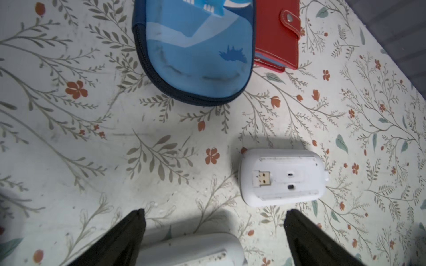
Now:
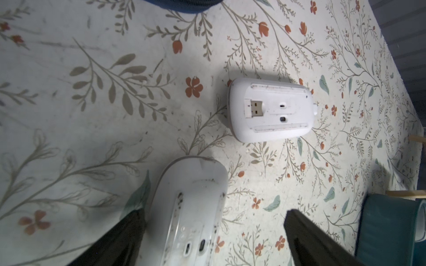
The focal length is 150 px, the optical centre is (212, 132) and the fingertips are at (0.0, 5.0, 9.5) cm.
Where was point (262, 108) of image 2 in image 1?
[269, 178]
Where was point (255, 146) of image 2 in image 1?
[266, 206]
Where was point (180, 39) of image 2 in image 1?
[204, 120]
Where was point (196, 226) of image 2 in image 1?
out of view
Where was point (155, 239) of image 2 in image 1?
out of view
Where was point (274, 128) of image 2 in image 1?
[282, 196]
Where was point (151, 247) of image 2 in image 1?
out of view
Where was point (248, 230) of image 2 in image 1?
out of view
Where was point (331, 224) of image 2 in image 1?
out of view
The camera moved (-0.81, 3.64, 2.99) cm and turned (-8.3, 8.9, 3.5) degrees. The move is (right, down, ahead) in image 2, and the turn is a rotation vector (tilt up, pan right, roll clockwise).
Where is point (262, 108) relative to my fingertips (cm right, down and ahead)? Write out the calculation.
In image 1: (269, 178)
Lens distortion: small, but non-square pixels can throw off triangulation
Depth by eye ≈ 13.0 cm
Right of the camera ≈ 4.3 cm
Down from the camera ≈ -1.9 cm
Offset = (right, down, depth) - fingertips = (4.3, -1.9, 13.0) - (0.0, 5.0, 9.5) = (4.3, -6.9, 3.5) cm
Between the fingers? no
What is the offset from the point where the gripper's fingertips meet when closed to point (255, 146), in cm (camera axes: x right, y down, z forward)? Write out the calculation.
In image 1: (266, 206)
Lens distortion: small, but non-square pixels can throw off triangulation
Depth by eye ≈ 15.9 cm
Right of the camera = (x - centre x) · depth / focal length = (255 - 212) · 15.9 / 150 = 4.6 cm
Down from the camera = (y - centre y) · depth / focal length = (146 - 132) · 15.9 / 150 = 1.5 cm
Offset = (right, down, depth) - fingertips = (4.6, 1.5, 15.9) - (0.0, 5.0, 9.5) = (4.6, -3.5, 6.4) cm
Between the fingers? no
